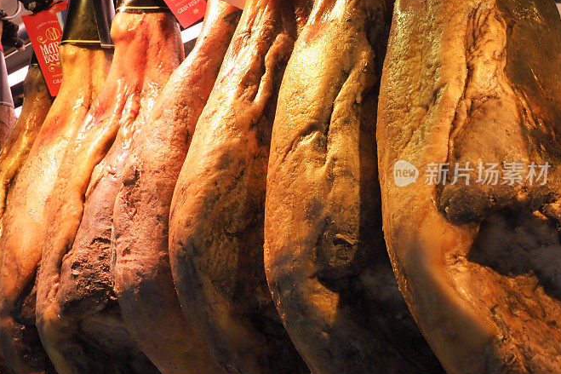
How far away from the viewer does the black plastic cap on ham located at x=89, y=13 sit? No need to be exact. It's 163 cm away.
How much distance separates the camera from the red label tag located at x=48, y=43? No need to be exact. 172 cm, roughly.
